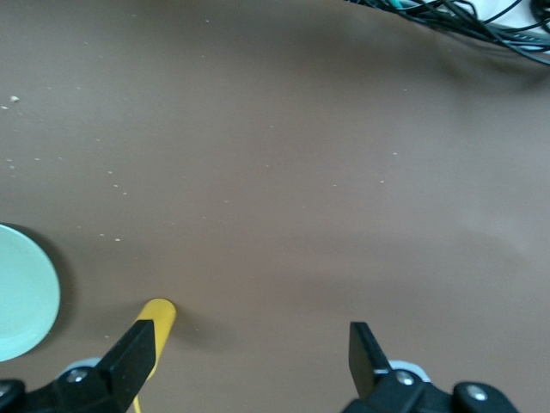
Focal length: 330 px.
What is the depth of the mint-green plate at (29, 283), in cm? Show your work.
Real size ≈ 15.4 cm
Edge pixels: (30, 239), (30, 349)
Apparent size = 349 − 239 = 110 px
Depth = focal length × real size / apparent size = 330 × 15.4 / 110 = 46.2 cm
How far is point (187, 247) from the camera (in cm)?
48.3
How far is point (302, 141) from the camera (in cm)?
48.0
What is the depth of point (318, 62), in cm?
46.9
